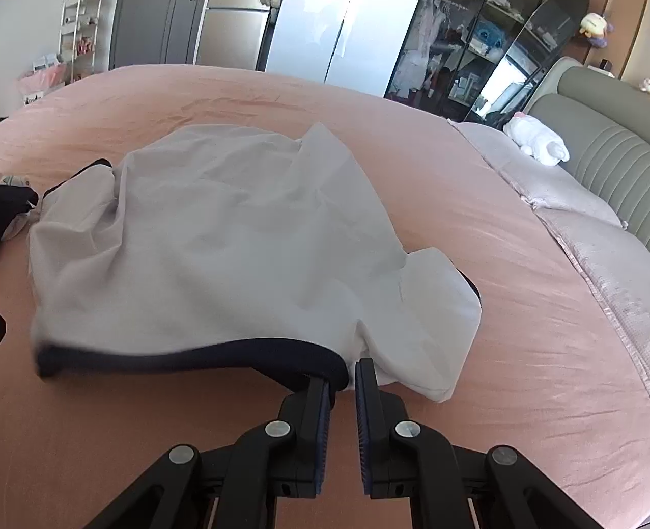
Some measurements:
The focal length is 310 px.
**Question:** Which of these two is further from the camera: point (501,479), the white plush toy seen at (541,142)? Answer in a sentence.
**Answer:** The white plush toy seen at (541,142) lies farther out.

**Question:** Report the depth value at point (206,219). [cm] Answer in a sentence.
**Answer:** The camera is 24.4 cm from point (206,219).

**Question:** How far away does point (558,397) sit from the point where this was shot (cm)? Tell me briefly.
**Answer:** Close to 21.7 cm.

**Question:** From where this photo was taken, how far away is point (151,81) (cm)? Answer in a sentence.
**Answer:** It's about 73.5 cm away.

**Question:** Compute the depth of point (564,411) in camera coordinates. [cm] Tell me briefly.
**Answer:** About 20.5 cm from the camera.

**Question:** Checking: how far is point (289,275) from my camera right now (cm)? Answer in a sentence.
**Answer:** It's roughly 22.7 cm from the lens.

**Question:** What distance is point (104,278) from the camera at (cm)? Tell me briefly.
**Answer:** Around 18.2 cm.

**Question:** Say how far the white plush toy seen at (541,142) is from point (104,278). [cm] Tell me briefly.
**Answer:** Around 121.8 cm.

